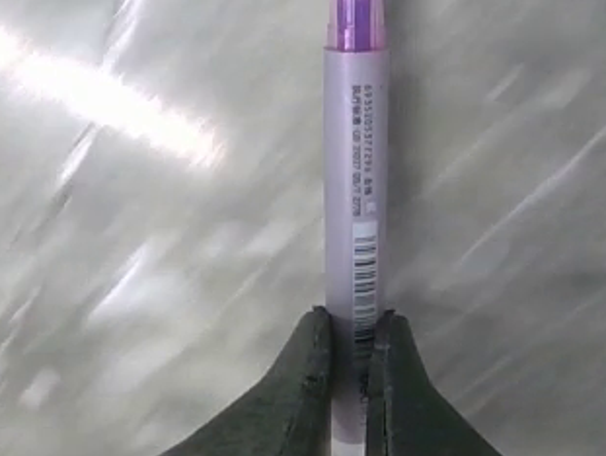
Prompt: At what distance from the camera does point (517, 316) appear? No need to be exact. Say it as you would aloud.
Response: sixteen centimetres

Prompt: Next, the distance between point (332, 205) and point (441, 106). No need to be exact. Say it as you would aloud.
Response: three centimetres

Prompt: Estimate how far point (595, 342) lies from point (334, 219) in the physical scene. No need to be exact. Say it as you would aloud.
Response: six centimetres

